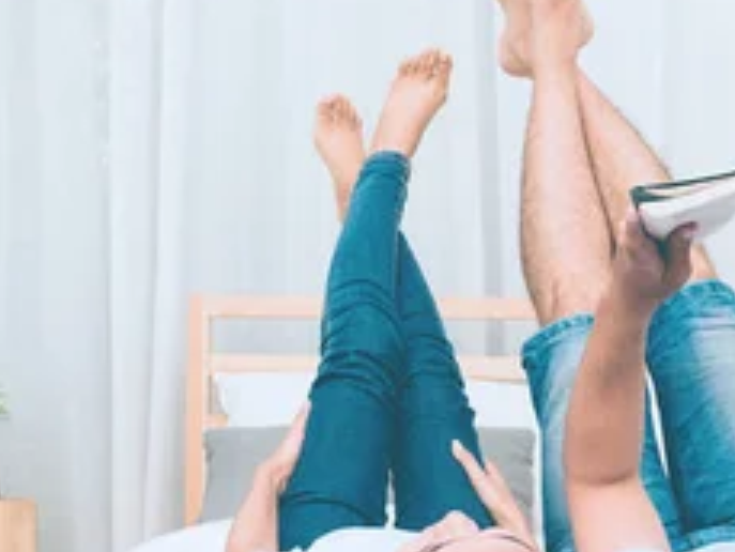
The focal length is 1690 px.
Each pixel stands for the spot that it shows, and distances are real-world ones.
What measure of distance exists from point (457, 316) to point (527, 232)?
1.11 metres

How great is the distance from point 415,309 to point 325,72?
1242mm

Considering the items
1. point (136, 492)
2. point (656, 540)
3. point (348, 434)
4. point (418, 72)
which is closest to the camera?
point (656, 540)

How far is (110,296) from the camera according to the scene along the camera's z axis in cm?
345

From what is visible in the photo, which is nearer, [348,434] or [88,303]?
[348,434]

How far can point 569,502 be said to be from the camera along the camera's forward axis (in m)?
1.68

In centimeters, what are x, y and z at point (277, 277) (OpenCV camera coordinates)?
(-18, 0, 343)

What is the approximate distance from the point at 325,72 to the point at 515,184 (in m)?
0.45

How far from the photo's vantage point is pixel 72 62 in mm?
3489

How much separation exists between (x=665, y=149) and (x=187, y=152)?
96cm

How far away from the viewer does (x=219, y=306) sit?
130 inches

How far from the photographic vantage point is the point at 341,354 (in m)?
2.13

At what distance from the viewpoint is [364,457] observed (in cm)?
206

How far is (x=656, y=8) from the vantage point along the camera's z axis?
3.38m

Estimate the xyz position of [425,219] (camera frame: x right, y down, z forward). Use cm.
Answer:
(12, -11, 342)

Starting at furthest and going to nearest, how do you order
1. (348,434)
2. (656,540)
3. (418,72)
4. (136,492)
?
(136,492) > (418,72) > (348,434) > (656,540)

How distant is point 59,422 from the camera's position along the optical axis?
3.45 m

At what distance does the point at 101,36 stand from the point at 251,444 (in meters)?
1.14

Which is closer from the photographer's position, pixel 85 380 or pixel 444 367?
pixel 444 367

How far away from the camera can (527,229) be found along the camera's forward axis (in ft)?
7.24

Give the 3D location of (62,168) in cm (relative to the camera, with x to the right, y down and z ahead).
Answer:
(-62, -22, 347)

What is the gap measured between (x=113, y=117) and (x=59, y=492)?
0.77 m

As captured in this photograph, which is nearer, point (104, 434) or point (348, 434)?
point (348, 434)
